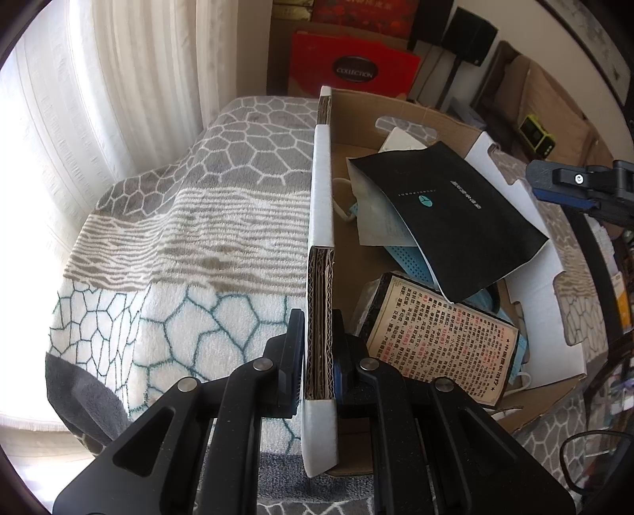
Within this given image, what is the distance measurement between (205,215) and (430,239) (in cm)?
15.6

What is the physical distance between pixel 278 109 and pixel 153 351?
0.281 m

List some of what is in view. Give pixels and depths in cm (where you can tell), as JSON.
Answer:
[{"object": "blue face mask", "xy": [412, 260], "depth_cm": 13.6}, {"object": "printed booklet", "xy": [444, 345], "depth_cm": 10.5}, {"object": "black pouch", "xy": [456, 214], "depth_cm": 14.2}, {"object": "curtain", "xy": [119, 99]}, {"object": "open cardboard box", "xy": [322, 198], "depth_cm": 10.3}]

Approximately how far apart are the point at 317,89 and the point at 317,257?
610mm

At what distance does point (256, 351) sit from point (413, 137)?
229 mm

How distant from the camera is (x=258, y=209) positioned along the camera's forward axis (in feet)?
0.585

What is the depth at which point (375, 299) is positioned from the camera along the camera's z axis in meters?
0.116

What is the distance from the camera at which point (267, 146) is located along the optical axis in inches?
8.61

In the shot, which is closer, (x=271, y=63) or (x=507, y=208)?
(x=507, y=208)

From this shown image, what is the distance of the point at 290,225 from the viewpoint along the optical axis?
174 millimetres

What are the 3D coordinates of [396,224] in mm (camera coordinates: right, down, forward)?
(49, -20, 141)

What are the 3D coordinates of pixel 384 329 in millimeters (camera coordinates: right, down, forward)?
(33, 34, 110)

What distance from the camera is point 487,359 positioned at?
3.95 inches

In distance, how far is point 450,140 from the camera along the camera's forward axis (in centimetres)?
20.9

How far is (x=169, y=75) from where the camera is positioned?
0.212 m

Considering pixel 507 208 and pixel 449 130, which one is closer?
pixel 507 208

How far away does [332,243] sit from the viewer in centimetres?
9.4
